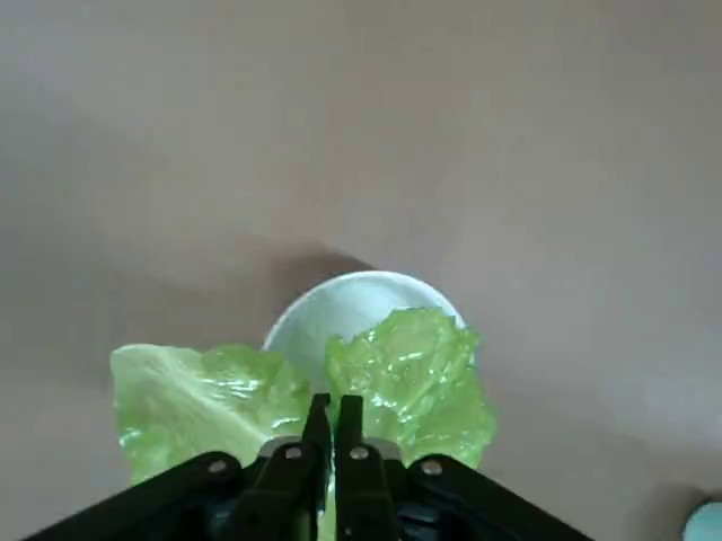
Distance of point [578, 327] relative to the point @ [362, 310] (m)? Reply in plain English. The estimated distance from point [578, 327] to the point @ [362, 310] is 0.159 meters.
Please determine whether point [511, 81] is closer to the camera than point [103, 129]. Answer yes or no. No.
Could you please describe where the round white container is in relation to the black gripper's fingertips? The round white container is just beyond the gripper's fingertips, partly covered by the green leafy material.
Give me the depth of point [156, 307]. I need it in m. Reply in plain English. The camera is separated from point [156, 307] by 0.242 meters.
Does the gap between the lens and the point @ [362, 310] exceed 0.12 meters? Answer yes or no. Yes.
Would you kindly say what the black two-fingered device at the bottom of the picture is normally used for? It is a gripper, normally used for grasping and moving objects.
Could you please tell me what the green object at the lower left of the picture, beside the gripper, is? It looks like a lettuce leaf.
